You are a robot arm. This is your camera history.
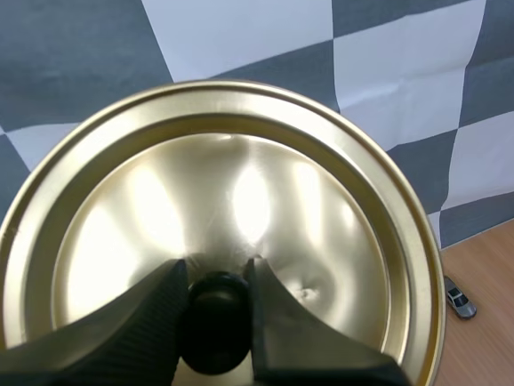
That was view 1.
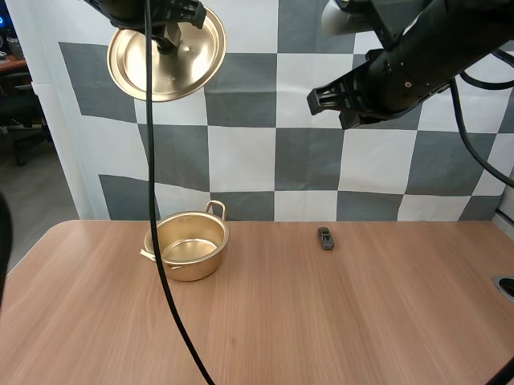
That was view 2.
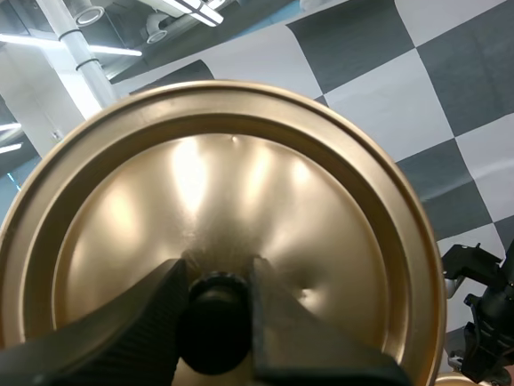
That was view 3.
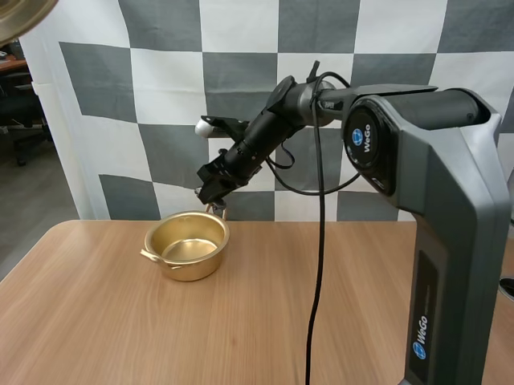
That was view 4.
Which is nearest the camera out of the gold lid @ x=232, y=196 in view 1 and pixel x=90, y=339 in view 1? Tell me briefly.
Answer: Pixel x=90, y=339 in view 1 is closer.
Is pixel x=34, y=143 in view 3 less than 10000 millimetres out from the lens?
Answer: yes
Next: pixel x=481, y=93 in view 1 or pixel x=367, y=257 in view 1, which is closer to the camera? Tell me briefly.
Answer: Pixel x=367, y=257 in view 1 sits closer.
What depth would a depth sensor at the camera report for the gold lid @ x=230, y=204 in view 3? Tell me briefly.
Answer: The depth is 143 millimetres.
